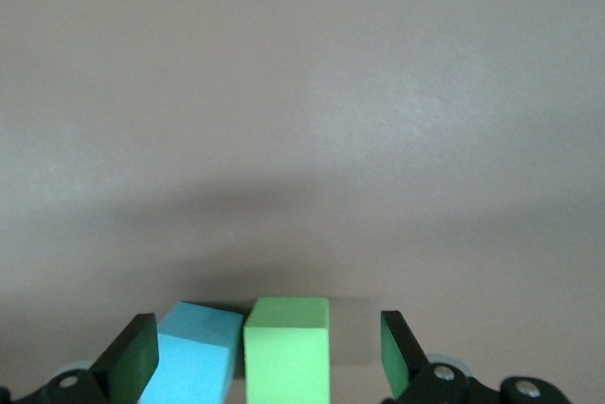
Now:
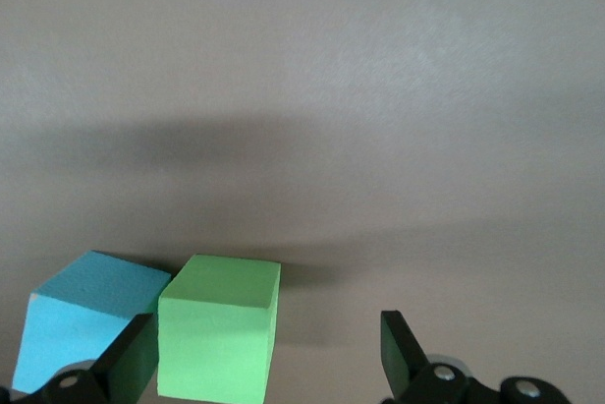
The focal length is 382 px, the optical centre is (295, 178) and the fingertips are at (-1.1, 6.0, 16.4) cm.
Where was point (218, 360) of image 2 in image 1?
[291, 373]
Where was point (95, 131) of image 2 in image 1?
[170, 199]
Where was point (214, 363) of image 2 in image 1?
[288, 376]
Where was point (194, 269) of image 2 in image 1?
[264, 306]
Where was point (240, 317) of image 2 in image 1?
[304, 337]
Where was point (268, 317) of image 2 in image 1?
[325, 335]
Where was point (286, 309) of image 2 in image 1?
[337, 333]
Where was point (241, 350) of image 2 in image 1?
[307, 364]
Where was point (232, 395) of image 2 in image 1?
[304, 401]
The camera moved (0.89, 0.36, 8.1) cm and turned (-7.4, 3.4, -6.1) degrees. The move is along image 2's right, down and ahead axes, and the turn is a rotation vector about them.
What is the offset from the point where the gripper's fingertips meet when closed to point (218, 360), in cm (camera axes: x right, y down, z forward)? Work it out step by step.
Same point in image 1: (291, 373)
Lens distortion: small
Corrected for the turn = (291, 373) rotated by (7.4, -3.4, 6.1) degrees = (252, 312)
Parallax in y = 312 − 360 = -48 px
Pixels from centre = 312 − 178 = 134 px
Depth = (focal length × move down − pixels from centre × move ahead) ÷ parallax = (382 × 0.36 − 134 × 8.1) ÷ (-48) = (137.52 − 1085.4) ÷ (-48) = -947.88 ÷ (-48) = 19.7 cm
Right of the camera = (x − centre x) × depth ÷ focal length = (218 − 295) × 19.7 ÷ 382 = -4.0 cm
Down from the camera = (y − centre y) × depth ÷ focal length = (360 − 178) × 19.7 ÷ 382 = 9.4 cm
Offset = (right, down, depth) − fingertips = (-4.0, 9.4, 19.7) − (-1.1, 6.0, 16.4) = (-2.9, 3.4, 3.3) cm
Is that point where the fingertips would close? no
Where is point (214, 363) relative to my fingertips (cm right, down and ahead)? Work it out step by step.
Same point in image 1: (288, 376)
Lens distortion: small
Corrected for the turn = (288, 376) rotated by (7.4, -3.4, 6.1) degrees = (249, 315)
Parallax in y = 315 − 363 = -48 px
Pixels from centre = 315 − 178 = 137 px
Depth = (focal length × move down − pixels from centre × move ahead) ÷ parallax = (382 × 0.36 − 137 × 8.1) ÷ (-48) = (137.52 − 1109.7) ÷ (-48) = -972.18 ÷ (-48) = 20.3 cm
Right of the camera = (x − centre x) × depth ÷ focal length = (214 − 295) × 20.3 ÷ 382 = -4.3 cm
Down from the camera = (y − centre y) × depth ÷ focal length = (363 − 178) × 20.3 ÷ 382 = 9.8 cm
Offset = (right, down, depth) − fingertips = (-4.3, 9.8, 20.3) − (-1.1, 6.0, 16.4) = (-3.2, 3.8, 3.9) cm
Is that point where the fingertips would close? no
